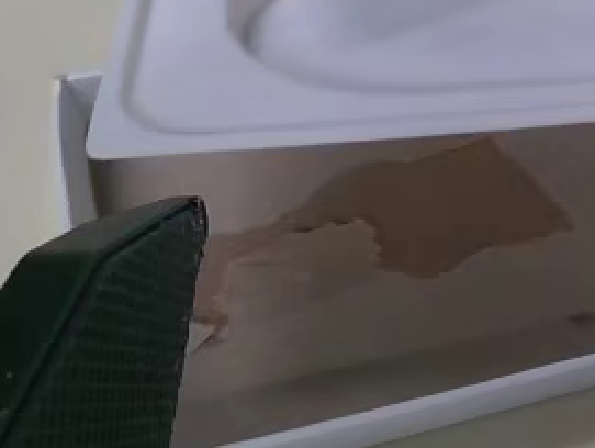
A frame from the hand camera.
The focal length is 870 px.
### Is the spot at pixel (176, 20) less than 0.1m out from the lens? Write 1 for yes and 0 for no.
0

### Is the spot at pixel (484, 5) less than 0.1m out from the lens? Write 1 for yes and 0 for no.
0

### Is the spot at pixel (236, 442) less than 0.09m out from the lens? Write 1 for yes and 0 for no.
0

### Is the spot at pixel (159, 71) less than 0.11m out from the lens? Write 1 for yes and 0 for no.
0

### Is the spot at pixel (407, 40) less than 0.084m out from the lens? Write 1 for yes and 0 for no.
0

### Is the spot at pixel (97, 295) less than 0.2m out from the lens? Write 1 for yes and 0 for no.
1

